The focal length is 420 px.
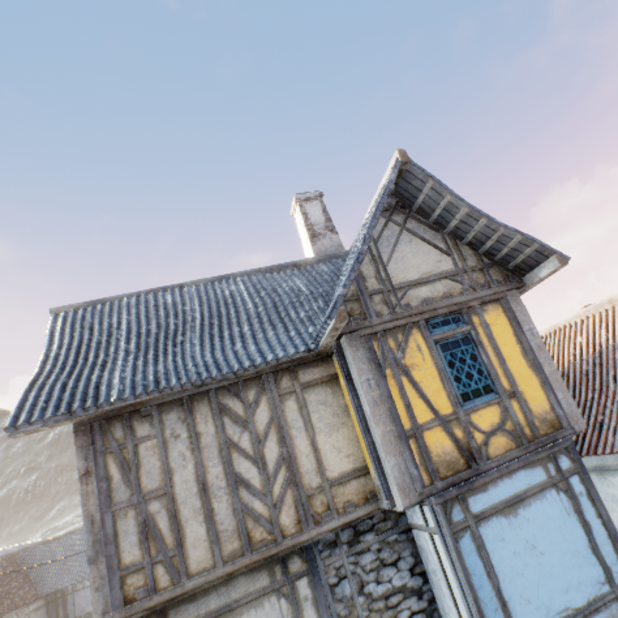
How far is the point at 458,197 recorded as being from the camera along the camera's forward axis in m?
7.93

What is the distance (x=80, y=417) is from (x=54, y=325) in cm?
333

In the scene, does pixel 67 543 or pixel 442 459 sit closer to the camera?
pixel 442 459

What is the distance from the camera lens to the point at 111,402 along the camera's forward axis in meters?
7.12

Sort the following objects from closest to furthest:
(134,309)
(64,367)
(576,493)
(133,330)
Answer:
(576,493) < (64,367) < (133,330) < (134,309)

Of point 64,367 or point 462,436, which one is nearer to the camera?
point 462,436

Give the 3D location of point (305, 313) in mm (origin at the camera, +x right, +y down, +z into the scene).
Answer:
(-35, 93, 9302)

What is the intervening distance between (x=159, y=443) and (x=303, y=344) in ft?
9.58

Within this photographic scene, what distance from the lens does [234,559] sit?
6.95 metres

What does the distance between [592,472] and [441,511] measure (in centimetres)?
529

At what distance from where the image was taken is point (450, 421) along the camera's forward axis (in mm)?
7342

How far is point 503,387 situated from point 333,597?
4787 millimetres

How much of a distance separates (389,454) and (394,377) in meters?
1.31

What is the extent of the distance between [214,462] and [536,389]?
20.1 ft

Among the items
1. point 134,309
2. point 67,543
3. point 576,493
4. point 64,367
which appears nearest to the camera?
point 576,493

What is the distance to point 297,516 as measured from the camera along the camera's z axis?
7.29m

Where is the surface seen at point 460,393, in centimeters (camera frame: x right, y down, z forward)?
(283, 155, 757)

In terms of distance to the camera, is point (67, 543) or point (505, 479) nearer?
point (505, 479)

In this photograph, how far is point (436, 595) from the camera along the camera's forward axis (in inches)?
298

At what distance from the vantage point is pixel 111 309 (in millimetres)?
9932

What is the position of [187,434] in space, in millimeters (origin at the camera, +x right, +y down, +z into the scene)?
(-2060, 2157, 7533)

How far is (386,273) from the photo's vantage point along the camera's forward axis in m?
8.18

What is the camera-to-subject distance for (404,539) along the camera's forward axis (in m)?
7.91
